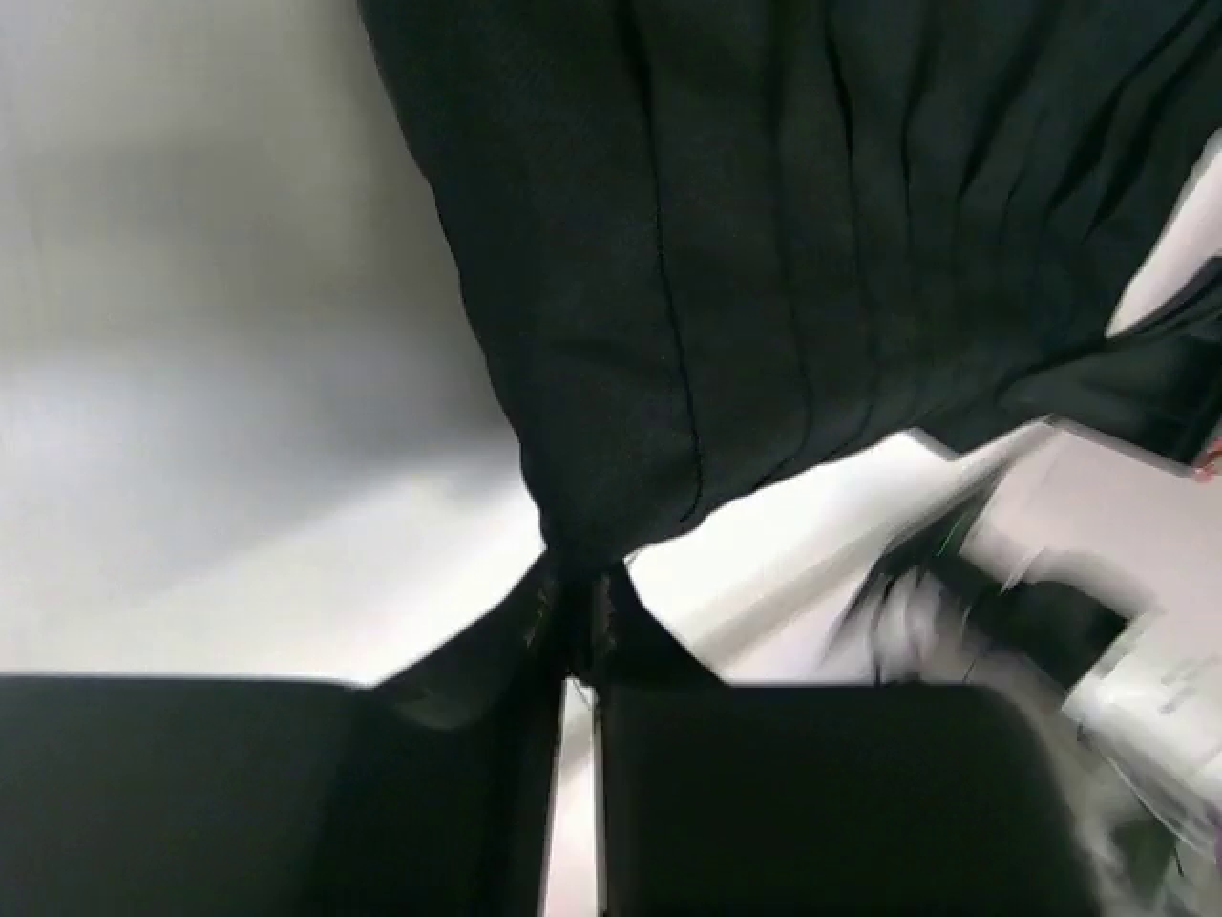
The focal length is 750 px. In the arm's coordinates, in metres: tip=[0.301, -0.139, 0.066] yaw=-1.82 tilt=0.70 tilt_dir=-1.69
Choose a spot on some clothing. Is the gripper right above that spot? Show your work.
Clothing: at (764, 249)
Where the gripper would land: (459, 427)
Error right in the image ≈ 0.088 m
Error up in the image ≈ 0.019 m
Image right, in the arm's axes = (cos(yaw), sin(yaw)) = (cos(-1.82), sin(-1.82)) = (-0.247, -0.969)
Image up, in the arm's axes = (-sin(yaw), cos(yaw)) = (0.969, -0.247)
Move = error right * image right + error up * image up = 0.088 * (-0.247, -0.969) + 0.019 * (0.969, -0.247) = (-0.003, -0.090) m
Goal = tip + move = (0.301, -0.139) + (-0.003, -0.090) = (0.298, -0.229) m
Length of the move = sqrt((-0.003)^2 + (-0.090)^2) = 0.090 m
Lined up (within 0.02 m)? 0.090 >= 0.02, so no
